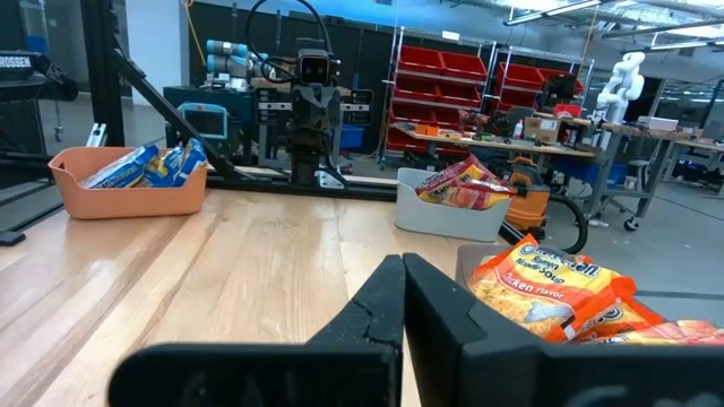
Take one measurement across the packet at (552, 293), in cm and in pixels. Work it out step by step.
True span ≈ 11.5 cm
Edge pixels: (484, 264), (603, 315)
Span in pixels = √((603 − 484)² + (315 − 264)²) = 129 px
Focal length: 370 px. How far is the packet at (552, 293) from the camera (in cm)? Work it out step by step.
Depth = focal length × true span / span in pixels = 370 × 11.5 / 129 = 33.0 cm
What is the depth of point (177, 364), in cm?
3.5
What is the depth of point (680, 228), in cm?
375.9
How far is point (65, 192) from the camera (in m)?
0.49
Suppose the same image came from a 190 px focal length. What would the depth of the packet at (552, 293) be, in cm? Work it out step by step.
Depth = focal length × true span / span in pixels = 190 × 11.5 / 129 = 16.9 cm
